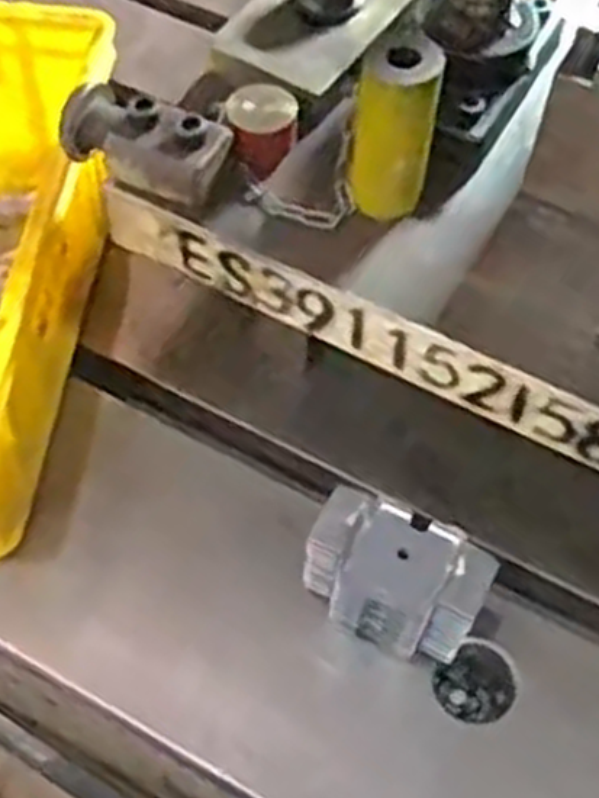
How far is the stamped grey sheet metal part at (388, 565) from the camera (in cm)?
59.6
